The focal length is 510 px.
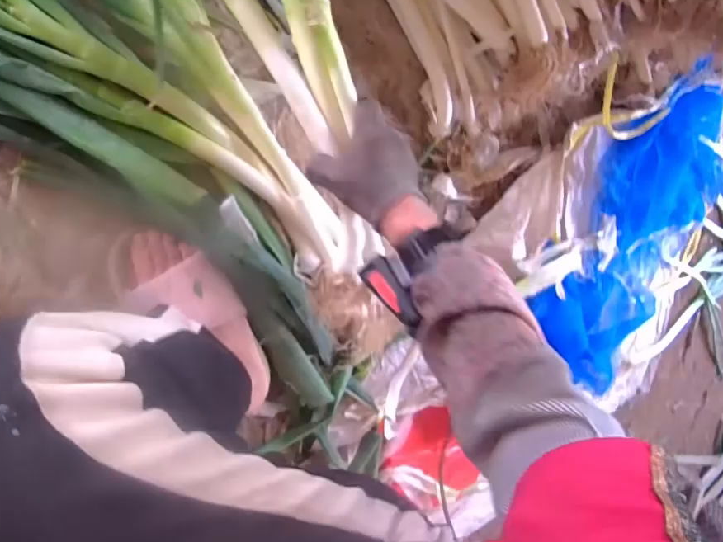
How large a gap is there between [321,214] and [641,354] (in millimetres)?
908

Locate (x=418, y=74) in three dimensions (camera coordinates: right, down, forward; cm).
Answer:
(8.4, -24.7, 61.5)

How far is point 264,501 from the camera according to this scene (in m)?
0.23

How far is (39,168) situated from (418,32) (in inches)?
18.18

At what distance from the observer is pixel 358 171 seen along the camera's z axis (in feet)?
1.45

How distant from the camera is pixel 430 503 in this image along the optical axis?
0.88m

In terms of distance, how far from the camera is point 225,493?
20.7cm

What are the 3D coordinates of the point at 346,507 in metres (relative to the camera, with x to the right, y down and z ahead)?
(-0.002, 0.142, 0.285)

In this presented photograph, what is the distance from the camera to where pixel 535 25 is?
1.699 ft

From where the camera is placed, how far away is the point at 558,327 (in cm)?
76.6

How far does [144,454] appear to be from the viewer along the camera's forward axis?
0.18 meters

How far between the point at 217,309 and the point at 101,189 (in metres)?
0.18

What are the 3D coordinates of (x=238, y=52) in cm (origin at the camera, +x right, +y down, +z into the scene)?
(-12.1, -24.1, 50.8)

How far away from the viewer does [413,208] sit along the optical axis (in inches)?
17.25

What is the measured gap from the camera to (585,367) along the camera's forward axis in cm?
89.2
